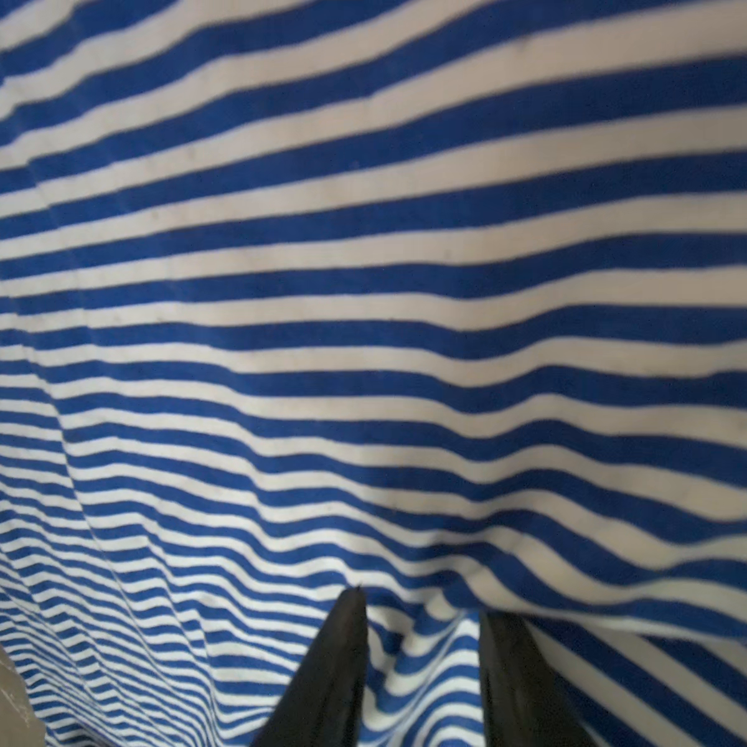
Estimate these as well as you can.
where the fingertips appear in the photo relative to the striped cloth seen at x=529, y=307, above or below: below
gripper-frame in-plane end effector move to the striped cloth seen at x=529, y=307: right 1.7 cm; up 6.6 cm
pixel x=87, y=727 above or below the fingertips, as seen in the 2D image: below
